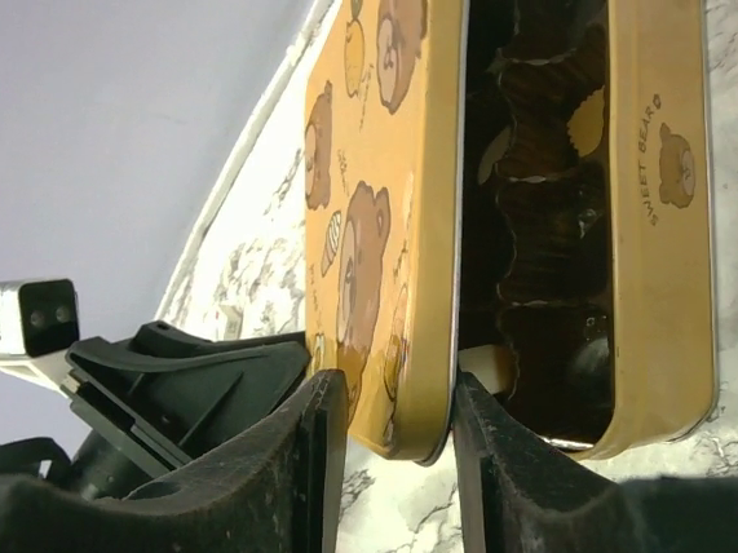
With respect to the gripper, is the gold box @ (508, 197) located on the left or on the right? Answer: right
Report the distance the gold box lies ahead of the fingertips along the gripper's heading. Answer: ~6.0 cm
